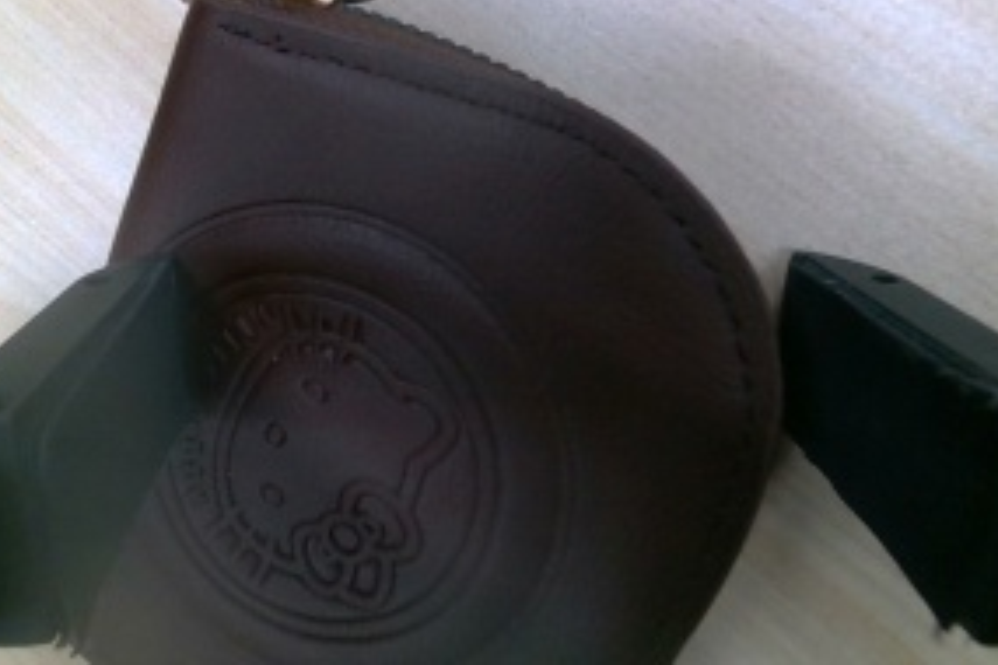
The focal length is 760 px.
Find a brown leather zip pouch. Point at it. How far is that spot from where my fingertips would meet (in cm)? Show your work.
Where the fingertips would meet: at (471, 303), depth ≈ 11.2 cm
Brown leather zip pouch: at (456, 488), depth ≈ 8.7 cm
Ahead = object depth - fingertip depth = 8.7 - 11.2 = -2.5 cm
Right of the fingertips ≈ -0.4 cm
Down from the fingertips ≈ 1.9 cm
Distance = sqrt(ahead^2 + right^2 + down^2) = sqrt((-2.5)^2 + (-0.4)^2 + 1.9^2) = 3.2 cm
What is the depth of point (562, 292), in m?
0.079
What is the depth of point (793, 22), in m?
0.092
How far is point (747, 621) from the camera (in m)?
0.107
